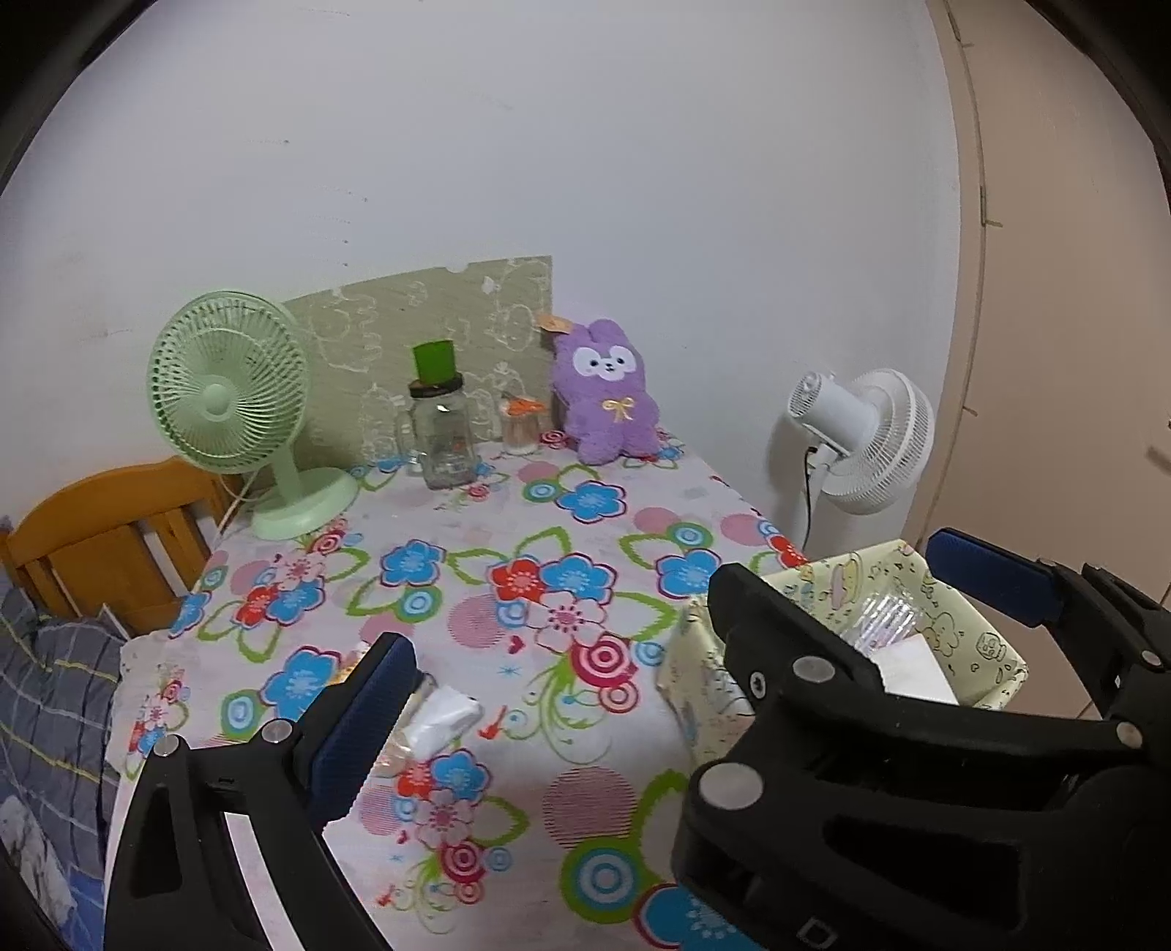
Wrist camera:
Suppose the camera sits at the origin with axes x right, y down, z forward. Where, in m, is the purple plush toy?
(0.013, -0.178, 0.603)

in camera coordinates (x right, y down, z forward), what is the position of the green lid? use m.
(-0.191, -0.186, 0.503)

